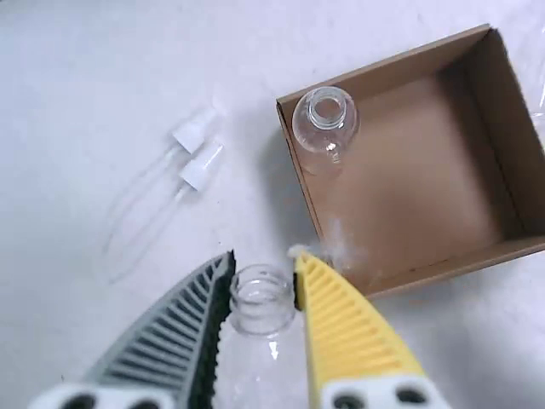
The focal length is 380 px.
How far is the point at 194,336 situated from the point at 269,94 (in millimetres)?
256

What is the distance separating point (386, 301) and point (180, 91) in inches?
9.60

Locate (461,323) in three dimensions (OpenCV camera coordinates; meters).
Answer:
(0.146, 0.090, 0.298)

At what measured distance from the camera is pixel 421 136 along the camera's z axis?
30.1 cm

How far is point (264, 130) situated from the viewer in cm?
31.7

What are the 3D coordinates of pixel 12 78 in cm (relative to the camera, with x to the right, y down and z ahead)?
(-24.2, -11.9, 35.7)

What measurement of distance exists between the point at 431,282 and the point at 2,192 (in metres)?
0.369

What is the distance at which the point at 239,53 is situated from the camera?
0.324m

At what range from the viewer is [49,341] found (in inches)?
13.23

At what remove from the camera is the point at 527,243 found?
0.849ft

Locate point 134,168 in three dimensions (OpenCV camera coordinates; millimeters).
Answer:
(-119, -33, 332)

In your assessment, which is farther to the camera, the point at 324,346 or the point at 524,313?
the point at 524,313

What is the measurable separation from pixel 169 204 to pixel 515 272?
0.280 meters

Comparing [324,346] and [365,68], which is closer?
[324,346]

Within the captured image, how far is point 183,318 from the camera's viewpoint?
10.0cm

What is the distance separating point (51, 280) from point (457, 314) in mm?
340

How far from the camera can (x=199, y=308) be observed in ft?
0.351

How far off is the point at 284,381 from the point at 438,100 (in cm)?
25.1

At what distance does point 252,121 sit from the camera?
0.319m

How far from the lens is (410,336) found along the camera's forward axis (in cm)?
30.0
